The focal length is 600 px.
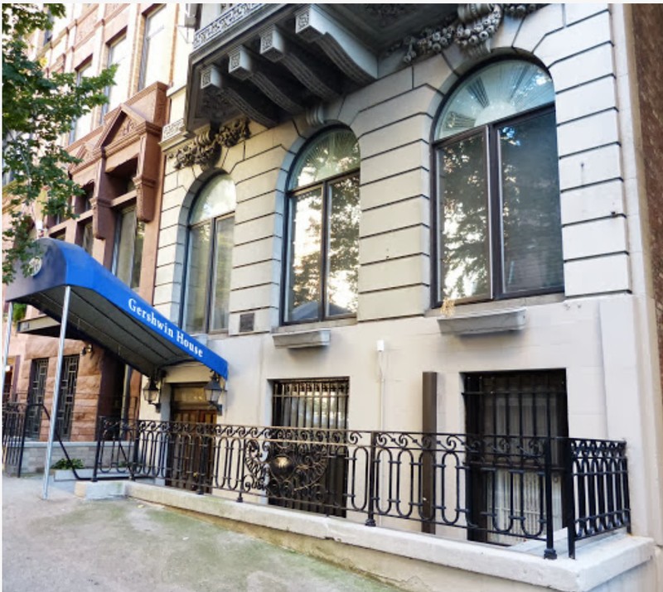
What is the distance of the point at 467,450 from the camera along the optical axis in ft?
18.6

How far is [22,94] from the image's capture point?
8.23 m

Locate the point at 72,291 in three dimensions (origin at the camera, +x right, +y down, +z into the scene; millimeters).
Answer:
(-4256, -68, 9836)

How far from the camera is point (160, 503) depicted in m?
8.55

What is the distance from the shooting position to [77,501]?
8719mm

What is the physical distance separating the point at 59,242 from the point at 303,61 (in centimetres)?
471

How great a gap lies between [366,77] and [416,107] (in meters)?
1.16

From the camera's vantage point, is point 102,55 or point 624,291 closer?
point 624,291

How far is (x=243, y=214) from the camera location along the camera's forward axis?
11523mm

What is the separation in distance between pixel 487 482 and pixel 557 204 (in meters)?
3.58

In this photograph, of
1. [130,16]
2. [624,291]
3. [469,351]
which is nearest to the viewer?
[624,291]

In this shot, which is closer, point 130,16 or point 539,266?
point 539,266

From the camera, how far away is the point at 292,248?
1091 cm

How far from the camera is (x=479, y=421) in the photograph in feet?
25.3

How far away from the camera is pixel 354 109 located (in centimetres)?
994

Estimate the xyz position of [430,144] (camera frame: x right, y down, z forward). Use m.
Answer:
(1.48, -2.27, 8.96)

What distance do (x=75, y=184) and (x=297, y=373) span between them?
181 inches

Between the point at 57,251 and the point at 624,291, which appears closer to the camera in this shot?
the point at 624,291

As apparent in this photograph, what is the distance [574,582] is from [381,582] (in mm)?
1925

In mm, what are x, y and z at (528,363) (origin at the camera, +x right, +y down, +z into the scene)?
(2357, 804, 7168)

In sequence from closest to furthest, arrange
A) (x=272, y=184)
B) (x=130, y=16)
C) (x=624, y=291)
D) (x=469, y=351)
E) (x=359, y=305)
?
(x=624, y=291)
(x=469, y=351)
(x=359, y=305)
(x=272, y=184)
(x=130, y=16)

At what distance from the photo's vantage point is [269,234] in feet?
35.8

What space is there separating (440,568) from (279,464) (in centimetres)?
306
